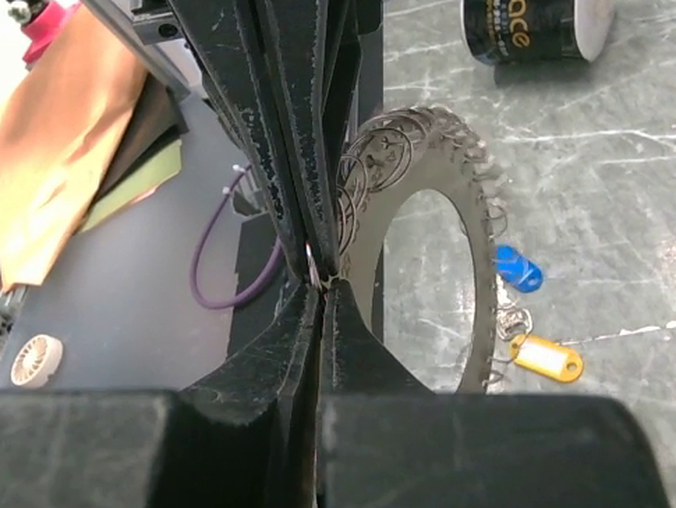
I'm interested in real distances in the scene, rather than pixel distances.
The Euclidean distance from the spot at pixel [82, 297] to the spot at pixel [612, 191] measures 0.597m.
The depth of the spot at pixel [18, 504] is 0.031m.
In the depth comparison of the spot at pixel [636, 127] and the spot at pixel [226, 200], the closer one is the spot at pixel [636, 127].
The segment joining the spot at pixel [226, 200] and the spot at pixel [18, 504] has a length of 0.617m.
Relative to the camera, the spot at pixel [429, 370] sits at a depth of 0.406m.
A string stretched from the spot at pixel [434, 424] to the spot at pixel [429, 370] would measure 0.385m.
The range from the camera to the spot at pixel [82, 297] is 0.679m.
The image puts the spot at pixel [612, 191] at a depth of 0.403m.
